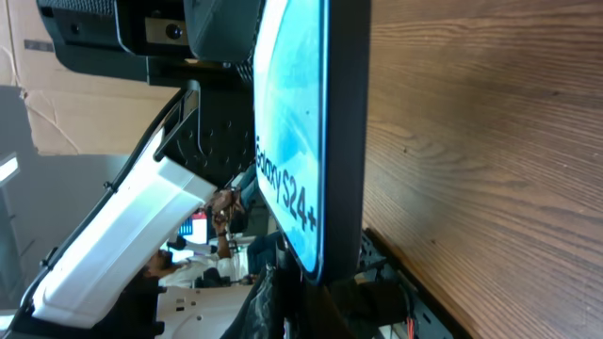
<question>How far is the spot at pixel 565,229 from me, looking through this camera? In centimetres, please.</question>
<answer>Roughly 28.0 cm.</answer>
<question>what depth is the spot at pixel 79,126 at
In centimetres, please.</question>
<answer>I'd estimate 68.4 cm.</answer>
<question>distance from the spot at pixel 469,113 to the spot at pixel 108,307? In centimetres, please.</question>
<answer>Around 45.6 cm, point to point.</answer>
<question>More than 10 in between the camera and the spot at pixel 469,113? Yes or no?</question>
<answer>Yes.</answer>
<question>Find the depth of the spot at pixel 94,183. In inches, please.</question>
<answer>Around 121.1 in.</answer>
